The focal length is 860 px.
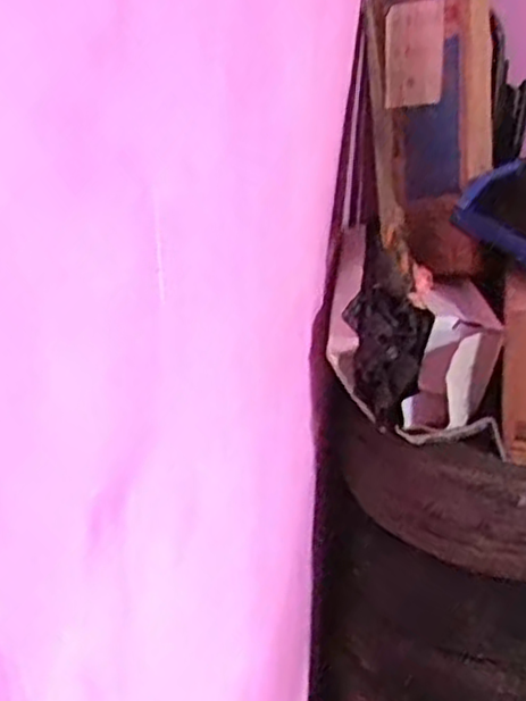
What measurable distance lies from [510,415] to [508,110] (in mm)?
575

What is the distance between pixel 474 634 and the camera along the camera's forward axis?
1.315 m

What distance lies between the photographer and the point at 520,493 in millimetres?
1203

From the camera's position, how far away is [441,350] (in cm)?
117.1

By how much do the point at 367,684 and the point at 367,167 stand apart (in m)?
0.858

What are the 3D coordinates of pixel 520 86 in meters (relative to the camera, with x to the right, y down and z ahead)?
(0.432, -0.440, 1.442)

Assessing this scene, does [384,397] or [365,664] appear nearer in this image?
[384,397]

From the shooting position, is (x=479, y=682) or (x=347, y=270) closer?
(x=347, y=270)

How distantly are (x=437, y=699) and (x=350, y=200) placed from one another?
2.710ft

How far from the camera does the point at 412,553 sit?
50.78 inches

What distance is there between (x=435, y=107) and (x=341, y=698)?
0.996 meters

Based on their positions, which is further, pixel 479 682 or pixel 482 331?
pixel 479 682

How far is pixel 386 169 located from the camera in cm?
128.0

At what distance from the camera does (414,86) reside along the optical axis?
1.329 m

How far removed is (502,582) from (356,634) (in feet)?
0.959

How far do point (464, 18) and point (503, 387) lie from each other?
1.869 ft

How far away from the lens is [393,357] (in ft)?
3.781

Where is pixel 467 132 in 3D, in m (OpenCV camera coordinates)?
(0.297, -0.316, 1.251)

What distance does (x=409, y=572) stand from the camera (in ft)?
4.307

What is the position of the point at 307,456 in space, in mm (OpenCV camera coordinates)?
(61, 145, 1182)

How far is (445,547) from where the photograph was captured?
125.9 cm
